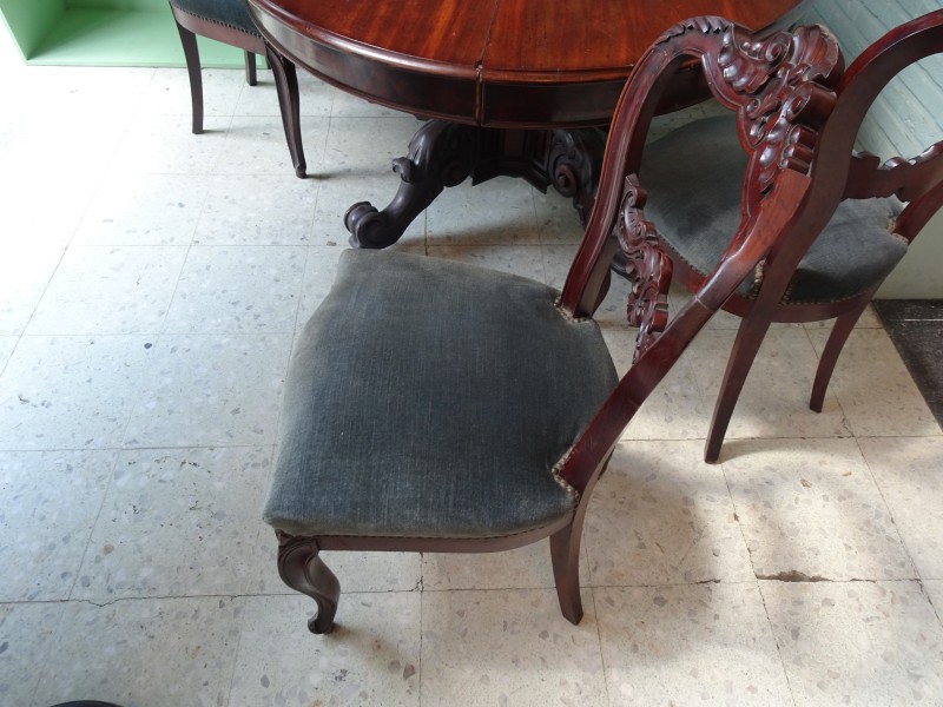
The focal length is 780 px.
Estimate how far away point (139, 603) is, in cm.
113.6
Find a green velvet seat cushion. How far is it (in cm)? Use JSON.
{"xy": [433, 402], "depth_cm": 89.4}
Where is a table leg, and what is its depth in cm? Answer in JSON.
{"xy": [481, 163], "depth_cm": 164.7}
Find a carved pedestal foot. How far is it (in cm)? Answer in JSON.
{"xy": [417, 183], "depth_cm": 157.3}
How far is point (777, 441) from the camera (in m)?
1.354
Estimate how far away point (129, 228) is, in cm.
167.8
